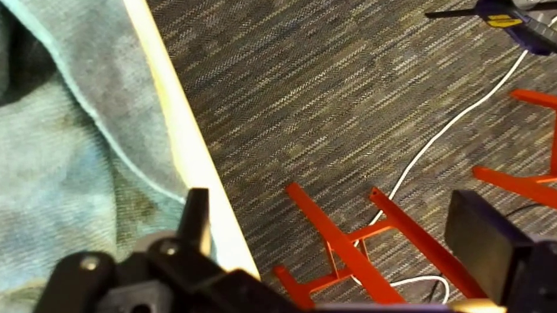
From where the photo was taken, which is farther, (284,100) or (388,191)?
(388,191)

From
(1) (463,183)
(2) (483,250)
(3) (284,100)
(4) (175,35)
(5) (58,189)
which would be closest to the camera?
(2) (483,250)

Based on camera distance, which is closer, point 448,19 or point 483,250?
point 483,250

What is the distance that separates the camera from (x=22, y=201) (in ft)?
0.54

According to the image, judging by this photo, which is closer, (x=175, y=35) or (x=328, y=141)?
(x=175, y=35)

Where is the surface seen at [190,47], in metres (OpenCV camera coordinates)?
(-0.244, -0.303, 1.186)

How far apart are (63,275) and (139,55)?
0.13 metres

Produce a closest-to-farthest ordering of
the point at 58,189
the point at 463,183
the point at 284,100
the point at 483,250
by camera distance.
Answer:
1. the point at 483,250
2. the point at 58,189
3. the point at 284,100
4. the point at 463,183

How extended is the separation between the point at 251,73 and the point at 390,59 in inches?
17.47

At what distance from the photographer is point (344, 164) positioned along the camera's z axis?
1.42 meters

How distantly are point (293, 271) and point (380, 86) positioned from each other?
67.5 cm

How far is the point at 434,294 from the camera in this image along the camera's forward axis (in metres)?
1.66

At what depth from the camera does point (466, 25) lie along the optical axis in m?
1.41

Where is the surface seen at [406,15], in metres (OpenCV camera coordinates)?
(0.386, -0.429, 1.342)

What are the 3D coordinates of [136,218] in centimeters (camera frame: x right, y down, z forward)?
(-7.7, 3.3, 23.0)

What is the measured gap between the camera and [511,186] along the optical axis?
142.8 centimetres

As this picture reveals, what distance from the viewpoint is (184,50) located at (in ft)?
3.88

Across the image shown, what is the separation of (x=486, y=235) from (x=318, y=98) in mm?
1213

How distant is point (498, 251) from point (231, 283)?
0.09m

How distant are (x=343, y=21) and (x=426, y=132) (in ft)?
1.54

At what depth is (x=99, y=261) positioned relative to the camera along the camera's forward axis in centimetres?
10.2

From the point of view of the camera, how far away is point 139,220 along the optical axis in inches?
9.07

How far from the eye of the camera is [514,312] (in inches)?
3.48
